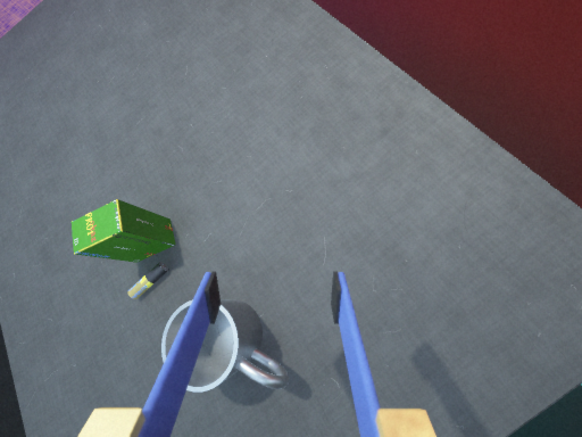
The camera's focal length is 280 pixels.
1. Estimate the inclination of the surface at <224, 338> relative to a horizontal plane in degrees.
0 deg.
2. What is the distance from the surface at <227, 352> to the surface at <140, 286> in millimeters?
129mm.
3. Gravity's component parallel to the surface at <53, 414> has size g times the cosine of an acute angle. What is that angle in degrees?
90 deg.
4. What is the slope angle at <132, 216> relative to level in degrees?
90 deg.
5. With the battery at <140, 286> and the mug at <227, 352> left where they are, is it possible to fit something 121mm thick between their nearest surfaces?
Nope.
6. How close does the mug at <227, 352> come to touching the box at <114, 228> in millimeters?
90mm.
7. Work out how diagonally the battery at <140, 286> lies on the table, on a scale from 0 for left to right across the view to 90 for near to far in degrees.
40 deg.
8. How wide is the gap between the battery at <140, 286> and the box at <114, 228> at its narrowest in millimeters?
15mm.
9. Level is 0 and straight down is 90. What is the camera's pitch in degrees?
69 deg.
